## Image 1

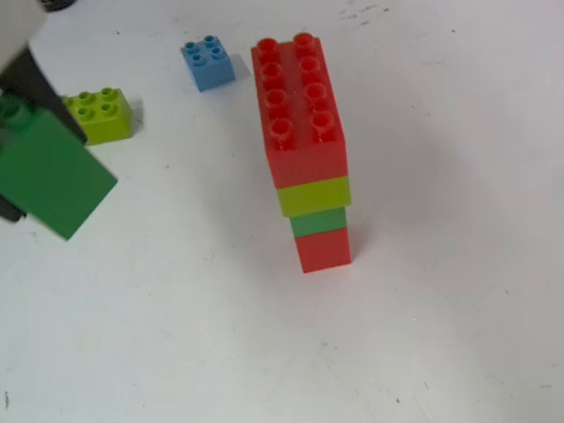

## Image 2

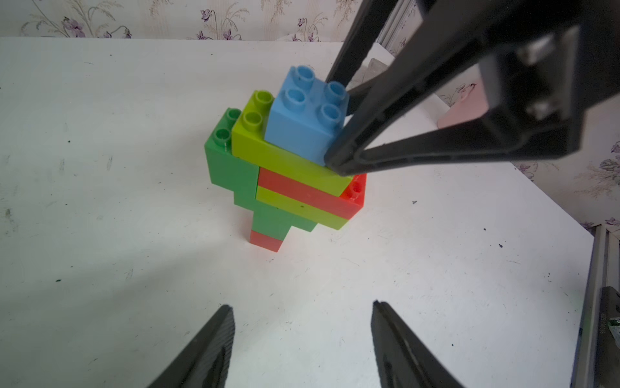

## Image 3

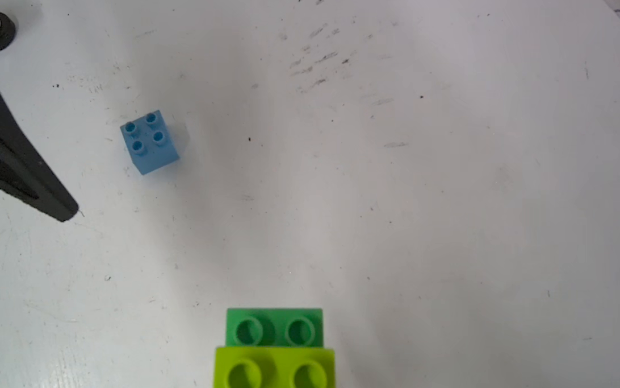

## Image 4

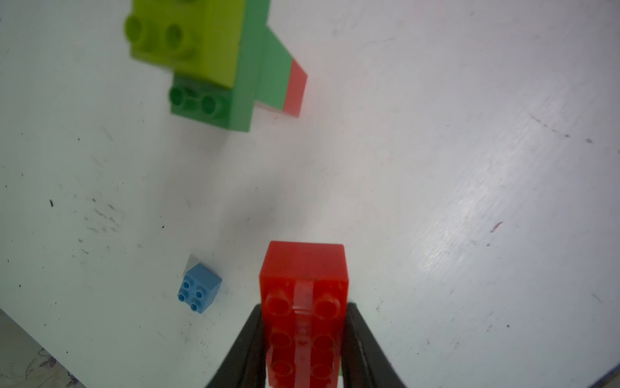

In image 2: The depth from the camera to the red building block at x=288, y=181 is 11.5 cm.
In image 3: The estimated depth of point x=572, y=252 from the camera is 26.2 cm.
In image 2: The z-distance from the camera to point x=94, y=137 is 24.1 cm.
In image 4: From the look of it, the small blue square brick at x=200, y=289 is 21.4 cm from the camera.
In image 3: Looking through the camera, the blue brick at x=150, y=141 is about 25.5 cm away.
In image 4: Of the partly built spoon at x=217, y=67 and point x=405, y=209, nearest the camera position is the partly built spoon at x=217, y=67.
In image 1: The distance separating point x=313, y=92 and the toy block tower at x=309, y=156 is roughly 2.8 cm.
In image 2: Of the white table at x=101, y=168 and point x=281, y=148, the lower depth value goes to point x=281, y=148.
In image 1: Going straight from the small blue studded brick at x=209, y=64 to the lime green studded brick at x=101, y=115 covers 8.9 cm.
